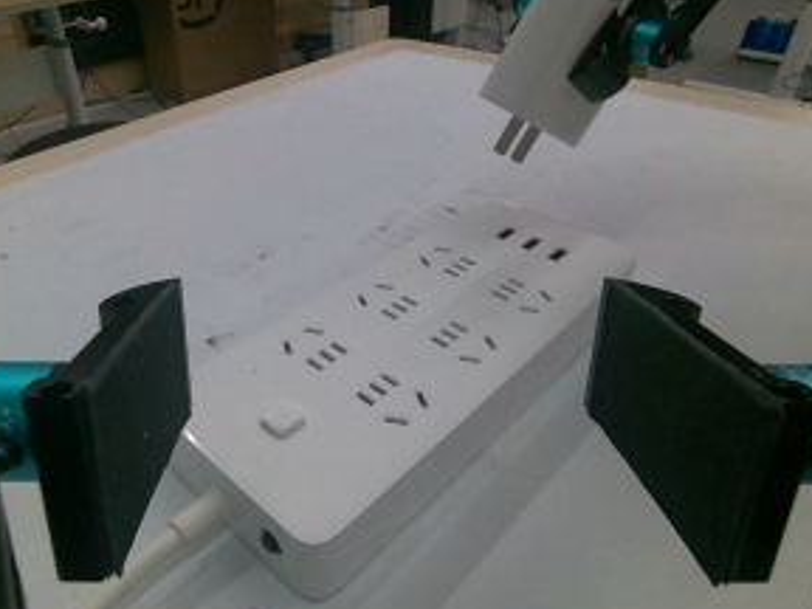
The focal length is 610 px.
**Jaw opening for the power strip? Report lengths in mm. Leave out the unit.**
88

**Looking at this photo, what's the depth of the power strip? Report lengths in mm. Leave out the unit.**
211

